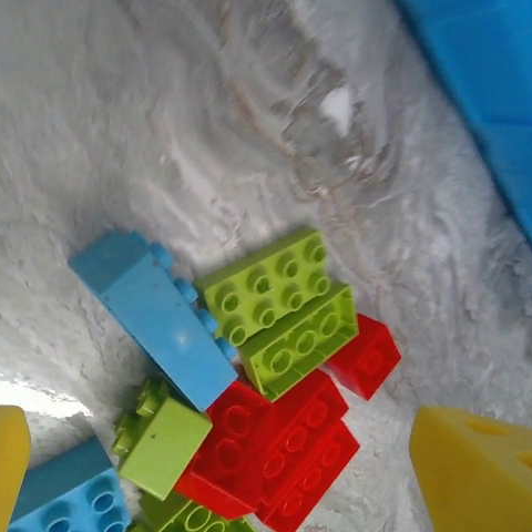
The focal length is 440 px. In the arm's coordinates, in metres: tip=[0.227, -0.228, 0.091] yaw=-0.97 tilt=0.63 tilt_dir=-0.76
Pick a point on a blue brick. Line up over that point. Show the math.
Blue brick: pixel (157, 321)
Going straight down, the gripper lands at: (90, 309)
Gap right in the image: about 0.011 m
Gap up in the image: about 0.005 m (measured parallel to the ground, though from here the point appears below the landing spot)
Image right, in the arm's axes = (cos(yaw), sin(yaw)) = (cos(-0.97), sin(-0.97)) = (0.565, -0.825)
Image up, in the arm's axes = (-sin(yaw), cos(yaw)) = (0.825, 0.565)
Move = gap right * image right + gap up * image up = 0.011 * (0.565, -0.825) + 0.005 * (0.825, 0.565) = (0.010, -0.006) m
New position = tip + move = (0.227, -0.228) + (0.010, -0.006) = (0.237, -0.234) m
Distance to move = sqrt(0.010^2 + (-0.006)^2) = 0.012 m
Lined up to begin with (within 0.02 m)? 0.012 < 0.02, so yes
